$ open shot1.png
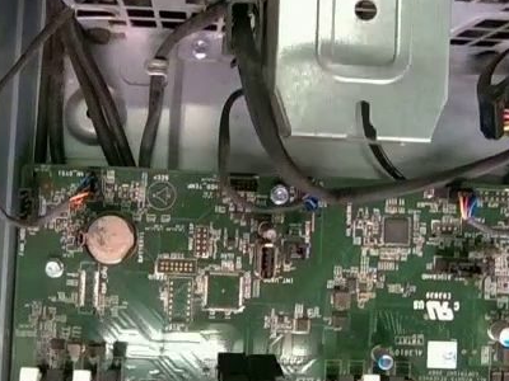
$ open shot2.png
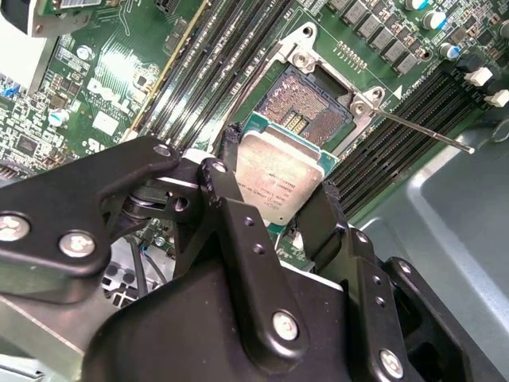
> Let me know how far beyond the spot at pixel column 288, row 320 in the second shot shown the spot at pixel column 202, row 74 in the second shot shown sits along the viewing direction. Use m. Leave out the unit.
0.115
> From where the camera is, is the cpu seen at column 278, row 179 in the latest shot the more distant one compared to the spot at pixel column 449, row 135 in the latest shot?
No.
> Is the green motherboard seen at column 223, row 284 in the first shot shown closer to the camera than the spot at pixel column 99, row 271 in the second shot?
No.
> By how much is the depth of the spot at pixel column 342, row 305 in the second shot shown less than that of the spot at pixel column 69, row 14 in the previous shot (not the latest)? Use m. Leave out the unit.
0.108
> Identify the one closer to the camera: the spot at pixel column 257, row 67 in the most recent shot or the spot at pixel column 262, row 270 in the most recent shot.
spot at pixel column 262, row 270 in the most recent shot
